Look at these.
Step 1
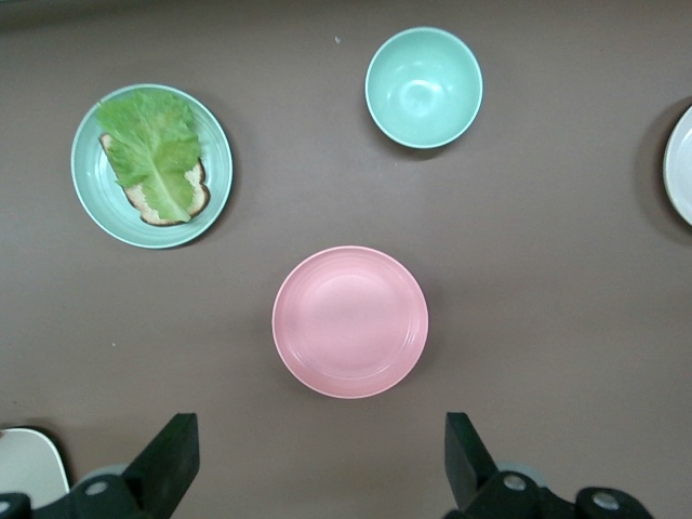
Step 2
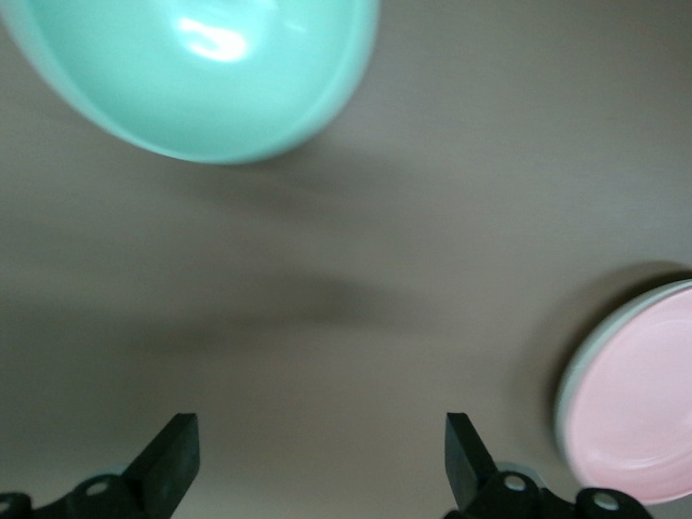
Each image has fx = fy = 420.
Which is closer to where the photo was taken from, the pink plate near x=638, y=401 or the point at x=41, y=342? point at x=41, y=342
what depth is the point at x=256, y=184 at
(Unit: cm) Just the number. 24.4
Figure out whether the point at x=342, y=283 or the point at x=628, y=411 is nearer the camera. point at x=342, y=283
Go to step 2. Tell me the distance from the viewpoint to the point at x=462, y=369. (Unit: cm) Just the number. 31.5
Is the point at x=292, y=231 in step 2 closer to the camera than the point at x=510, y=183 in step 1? yes
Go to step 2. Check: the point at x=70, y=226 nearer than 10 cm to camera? no
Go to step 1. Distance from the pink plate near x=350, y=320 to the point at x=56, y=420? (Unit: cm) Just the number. 42.8
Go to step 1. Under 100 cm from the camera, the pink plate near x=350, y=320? yes
